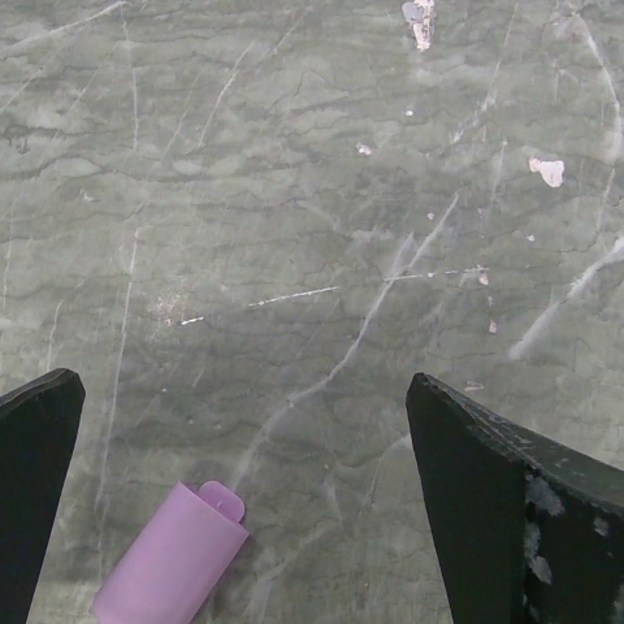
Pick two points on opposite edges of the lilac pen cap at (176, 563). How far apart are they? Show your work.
Actual span ≈ 2.3 cm
Edges: (138, 538), (212, 588)
Span in pixels = sqrt((212 - 138)^2 + (588 - 538)^2) = 89 px
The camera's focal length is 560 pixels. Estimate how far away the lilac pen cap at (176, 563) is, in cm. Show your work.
Depth = focal length * actual span / span in pixels = 560 * 2.3 / 89 = 14.5 cm
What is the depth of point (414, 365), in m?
0.173
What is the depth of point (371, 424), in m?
0.168
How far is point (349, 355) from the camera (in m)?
0.174
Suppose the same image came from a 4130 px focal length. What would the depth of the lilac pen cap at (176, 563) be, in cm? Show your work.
Depth = focal length * actual span / span in pixels = 4130 * 2.3 / 89 = 106.7 cm
